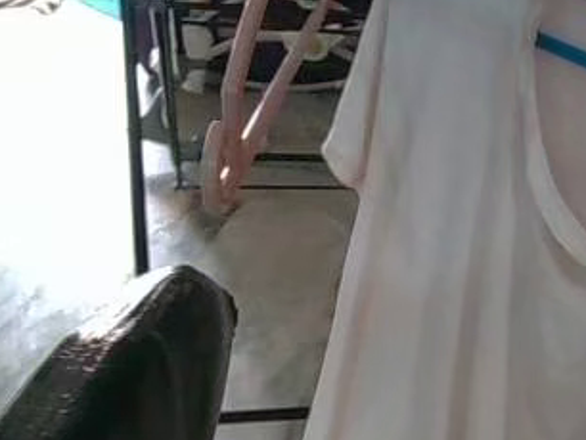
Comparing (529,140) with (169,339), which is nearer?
(169,339)

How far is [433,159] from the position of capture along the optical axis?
0.557 metres

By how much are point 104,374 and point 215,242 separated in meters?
1.385

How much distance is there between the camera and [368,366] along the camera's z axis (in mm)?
642

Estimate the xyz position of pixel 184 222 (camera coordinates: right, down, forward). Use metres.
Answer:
(-0.196, 0.008, 1.507)

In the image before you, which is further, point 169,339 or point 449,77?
point 449,77

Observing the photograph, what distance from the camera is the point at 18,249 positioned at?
142.2 cm

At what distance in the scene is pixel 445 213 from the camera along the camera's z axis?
0.568 m

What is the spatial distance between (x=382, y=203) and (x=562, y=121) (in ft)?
0.483

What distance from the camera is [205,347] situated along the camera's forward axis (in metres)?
0.094

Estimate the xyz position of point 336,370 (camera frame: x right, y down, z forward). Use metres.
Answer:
(0.036, 0.127, 0.653)

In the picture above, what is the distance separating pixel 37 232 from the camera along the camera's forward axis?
1469 mm

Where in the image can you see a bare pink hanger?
[267, 29]

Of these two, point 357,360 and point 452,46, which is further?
point 357,360

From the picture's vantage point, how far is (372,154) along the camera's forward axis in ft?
1.904

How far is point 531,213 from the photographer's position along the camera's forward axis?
532 mm

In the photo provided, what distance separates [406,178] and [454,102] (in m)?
0.066

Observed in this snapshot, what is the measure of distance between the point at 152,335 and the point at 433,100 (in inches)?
19.13
